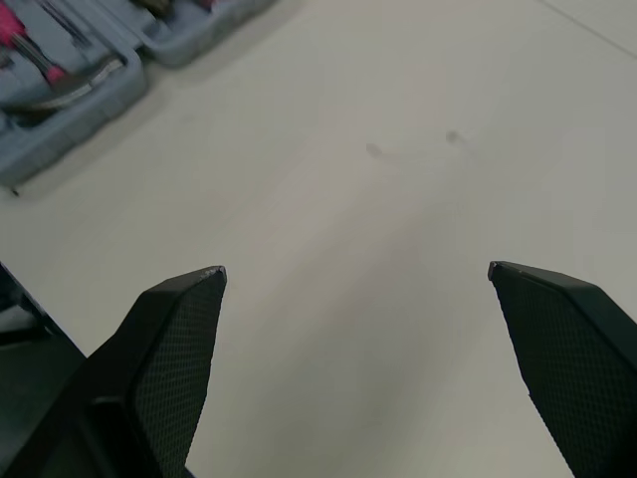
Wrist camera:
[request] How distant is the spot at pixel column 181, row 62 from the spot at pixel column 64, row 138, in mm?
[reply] approx 93 millimetres
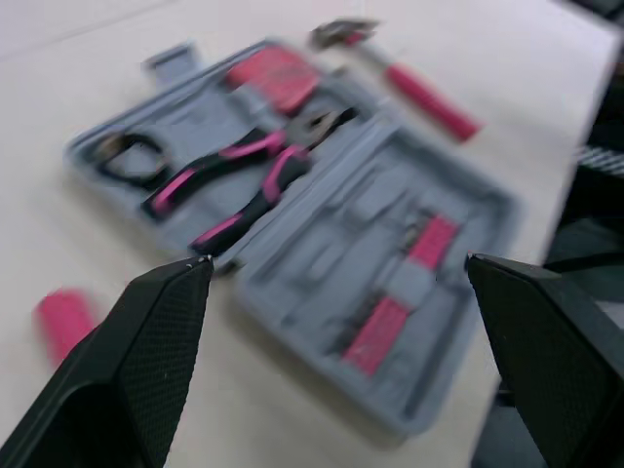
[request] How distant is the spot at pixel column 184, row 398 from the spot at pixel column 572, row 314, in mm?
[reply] approx 75 millimetres
